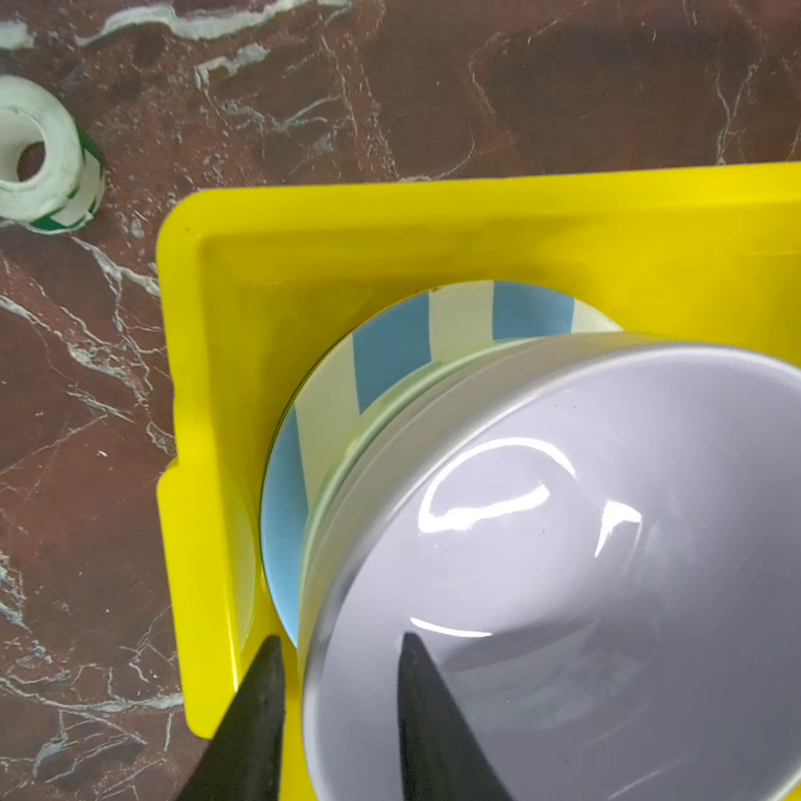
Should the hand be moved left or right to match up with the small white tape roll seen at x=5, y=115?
left
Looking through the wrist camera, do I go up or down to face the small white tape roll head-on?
up
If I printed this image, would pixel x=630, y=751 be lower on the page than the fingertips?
yes
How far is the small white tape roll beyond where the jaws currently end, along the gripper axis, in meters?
0.161
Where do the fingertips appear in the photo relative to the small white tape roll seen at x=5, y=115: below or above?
below
